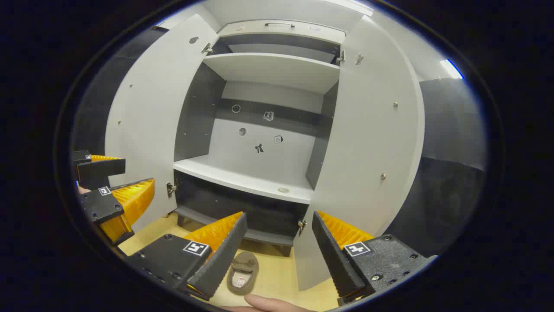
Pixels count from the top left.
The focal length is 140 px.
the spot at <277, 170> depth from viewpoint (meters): 0.634
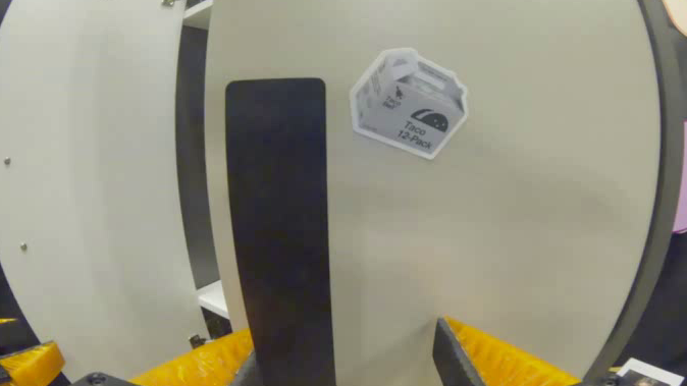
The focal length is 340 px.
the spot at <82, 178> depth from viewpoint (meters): 0.267
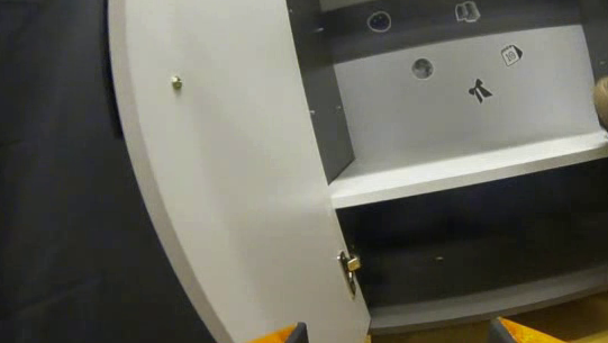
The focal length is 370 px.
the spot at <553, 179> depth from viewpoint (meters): 0.547
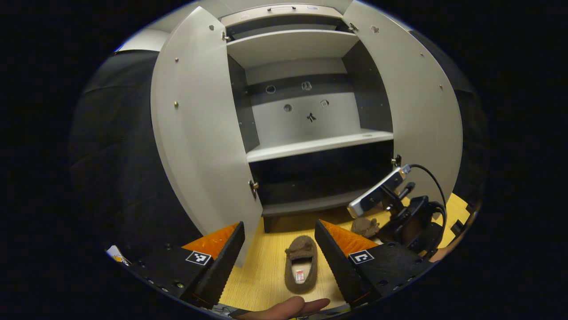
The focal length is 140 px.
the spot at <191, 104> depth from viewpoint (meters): 0.186
